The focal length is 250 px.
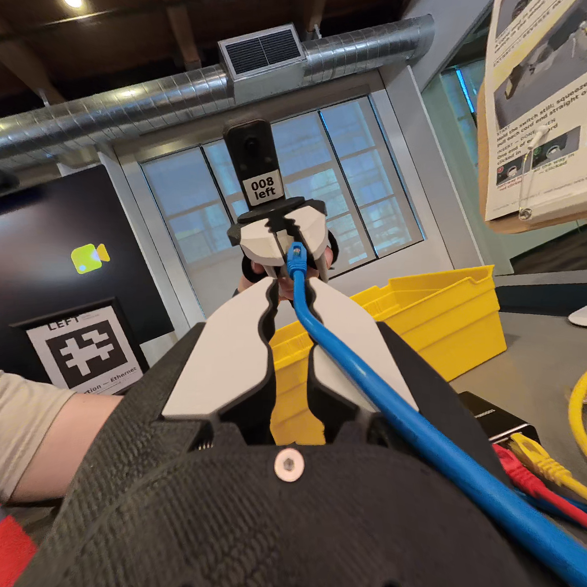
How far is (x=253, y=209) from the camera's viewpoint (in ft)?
0.895

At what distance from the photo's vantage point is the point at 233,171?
296.4cm

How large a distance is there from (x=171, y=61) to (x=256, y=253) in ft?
11.403

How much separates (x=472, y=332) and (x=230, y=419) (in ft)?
0.988

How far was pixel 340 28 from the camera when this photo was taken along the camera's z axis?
2755 millimetres

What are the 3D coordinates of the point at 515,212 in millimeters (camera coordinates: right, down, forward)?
(266, -97, 295)

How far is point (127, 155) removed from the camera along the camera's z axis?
8.924 feet

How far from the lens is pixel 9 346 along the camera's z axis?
122.2 cm

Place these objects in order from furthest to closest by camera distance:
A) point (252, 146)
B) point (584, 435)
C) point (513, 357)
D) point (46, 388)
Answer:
point (46, 388) > point (513, 357) > point (252, 146) > point (584, 435)

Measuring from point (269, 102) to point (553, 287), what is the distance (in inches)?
136.82

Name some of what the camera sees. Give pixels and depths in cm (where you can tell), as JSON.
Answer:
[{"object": "red plug", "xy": [521, 473], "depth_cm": 13.8}, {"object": "blue cord", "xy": [381, 381]}, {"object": "yellow plug", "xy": [537, 457], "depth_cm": 14.4}, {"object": "black switch", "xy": [495, 419], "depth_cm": 16.8}, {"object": "yellow bin", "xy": [444, 333], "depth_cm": 26.7}]

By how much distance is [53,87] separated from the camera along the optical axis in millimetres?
2103

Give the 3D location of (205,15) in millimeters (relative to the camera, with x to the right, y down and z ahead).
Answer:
(-800, -2541, 2250)

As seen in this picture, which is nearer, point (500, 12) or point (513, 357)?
point (513, 357)

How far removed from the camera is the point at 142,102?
2.080m

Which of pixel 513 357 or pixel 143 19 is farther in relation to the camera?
pixel 143 19

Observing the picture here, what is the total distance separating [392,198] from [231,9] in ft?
8.338

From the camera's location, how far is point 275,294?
12.3 cm
